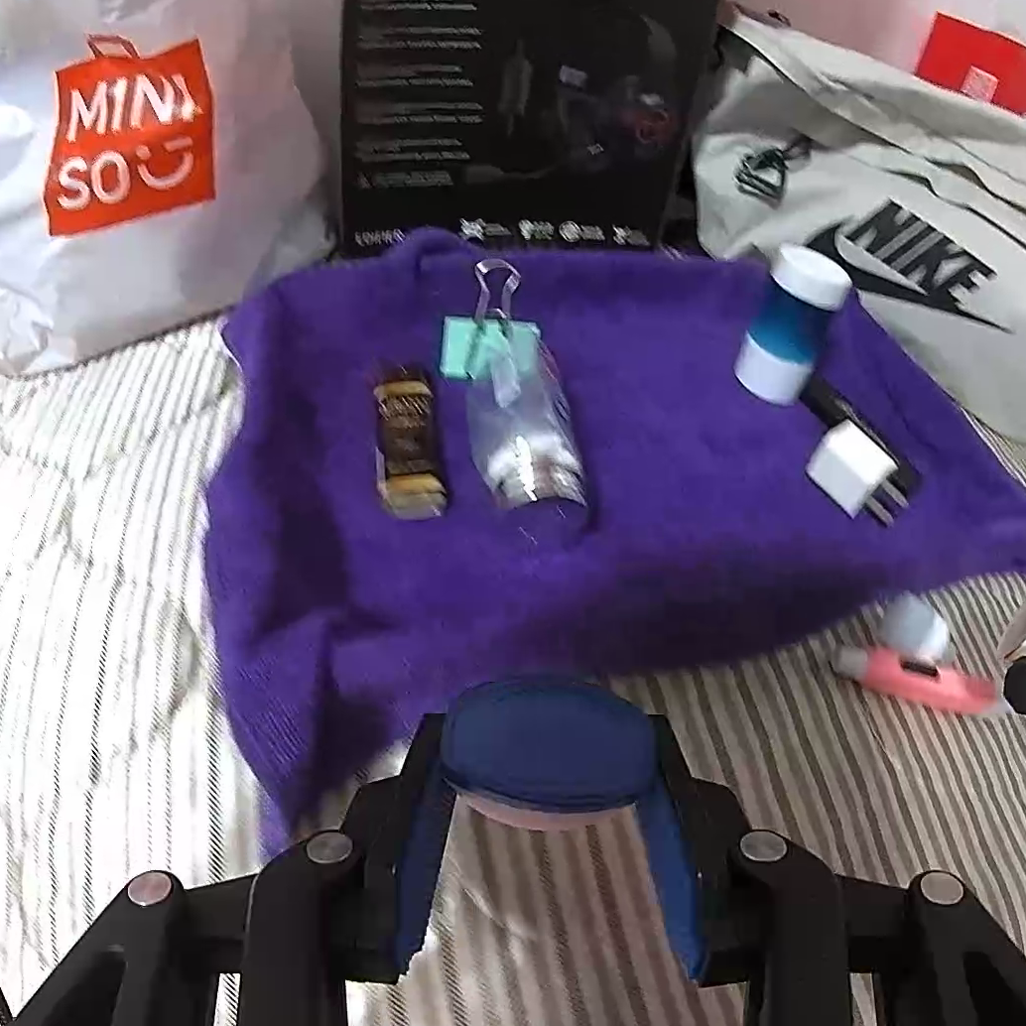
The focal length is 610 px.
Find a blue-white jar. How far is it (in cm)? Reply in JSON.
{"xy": [792, 319], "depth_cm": 24.3}
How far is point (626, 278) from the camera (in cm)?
29.0
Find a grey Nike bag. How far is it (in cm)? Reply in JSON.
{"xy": [941, 255], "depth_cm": 27.0}
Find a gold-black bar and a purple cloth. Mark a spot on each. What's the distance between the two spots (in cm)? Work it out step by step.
Gold-black bar: at (407, 440), depth ≈ 22.0 cm
Purple cloth: at (631, 524), depth ≈ 22.1 cm
Gap in the image plane ≈ 8.9 cm
Depth gap = 22.1 − 22.0 = 0.1 cm
Distance = √(gap in the image plane² + depth gap²) = √(8.9² + 0.1²) = 8.9 cm
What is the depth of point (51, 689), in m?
0.158
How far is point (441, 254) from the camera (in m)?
0.267
